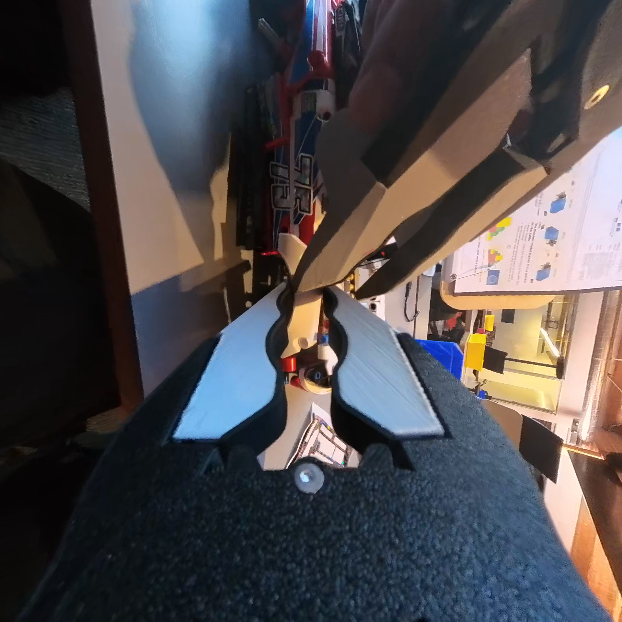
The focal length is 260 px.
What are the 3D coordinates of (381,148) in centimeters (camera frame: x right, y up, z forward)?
(2.1, 4.8, 7.8)

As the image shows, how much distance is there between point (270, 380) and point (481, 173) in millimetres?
117

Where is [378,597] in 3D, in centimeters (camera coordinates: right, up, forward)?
(1.0, -4.2, 3.8)

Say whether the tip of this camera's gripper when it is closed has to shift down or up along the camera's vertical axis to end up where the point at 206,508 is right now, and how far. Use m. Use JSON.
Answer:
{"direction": "down", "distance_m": 0.050}

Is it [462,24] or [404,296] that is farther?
[404,296]

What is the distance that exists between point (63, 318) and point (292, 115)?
189mm

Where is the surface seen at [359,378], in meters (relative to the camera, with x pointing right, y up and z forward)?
(0.015, -0.020, 0.079)

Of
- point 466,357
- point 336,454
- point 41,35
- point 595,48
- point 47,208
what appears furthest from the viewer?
point 466,357

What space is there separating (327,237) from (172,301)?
9.4cm

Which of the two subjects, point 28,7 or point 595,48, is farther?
point 28,7

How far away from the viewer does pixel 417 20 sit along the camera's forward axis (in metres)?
0.07

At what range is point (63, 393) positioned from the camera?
176 mm

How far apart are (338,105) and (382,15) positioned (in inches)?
2.71

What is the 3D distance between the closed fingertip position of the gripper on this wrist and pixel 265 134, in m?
0.10

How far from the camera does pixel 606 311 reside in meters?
4.82

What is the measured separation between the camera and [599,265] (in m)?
0.55

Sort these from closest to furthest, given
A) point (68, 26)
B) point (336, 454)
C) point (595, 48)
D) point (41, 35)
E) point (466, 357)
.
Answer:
point (595, 48), point (68, 26), point (336, 454), point (41, 35), point (466, 357)

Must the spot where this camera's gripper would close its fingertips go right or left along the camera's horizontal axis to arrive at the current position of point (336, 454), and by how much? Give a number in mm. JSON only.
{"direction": "right", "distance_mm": 33}

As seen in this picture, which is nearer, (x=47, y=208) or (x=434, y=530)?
(x=434, y=530)

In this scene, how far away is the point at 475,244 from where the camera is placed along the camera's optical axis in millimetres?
532

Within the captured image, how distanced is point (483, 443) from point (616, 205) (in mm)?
764

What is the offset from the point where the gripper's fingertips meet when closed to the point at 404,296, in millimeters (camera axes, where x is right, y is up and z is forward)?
(185, 15, 364)

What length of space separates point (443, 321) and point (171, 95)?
4340mm

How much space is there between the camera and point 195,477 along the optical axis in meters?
0.06

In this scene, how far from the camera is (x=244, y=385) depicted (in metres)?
0.08

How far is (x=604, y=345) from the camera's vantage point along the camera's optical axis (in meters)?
4.90

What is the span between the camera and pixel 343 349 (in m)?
0.10
